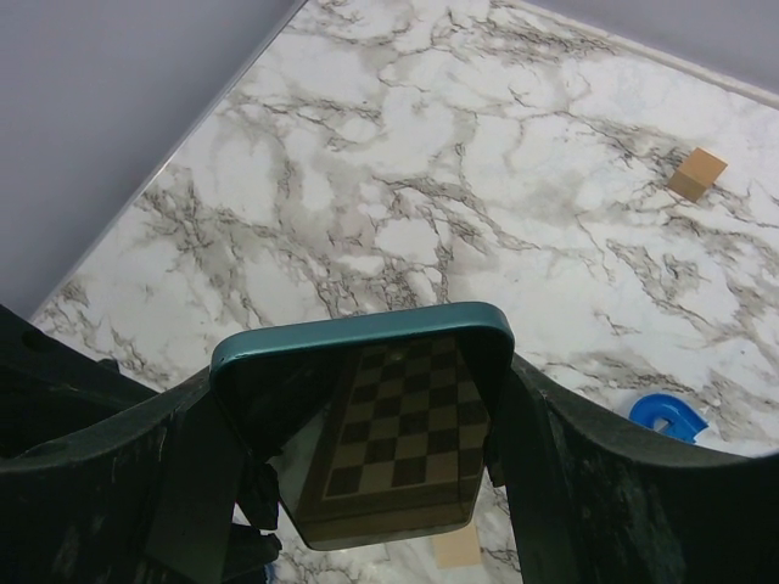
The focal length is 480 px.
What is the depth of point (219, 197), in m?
0.46
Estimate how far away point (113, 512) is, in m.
0.07
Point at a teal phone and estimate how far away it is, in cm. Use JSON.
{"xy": [366, 408], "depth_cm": 12.2}
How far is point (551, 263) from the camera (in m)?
0.38
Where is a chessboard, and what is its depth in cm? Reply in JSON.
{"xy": [396, 467], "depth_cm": 14.4}
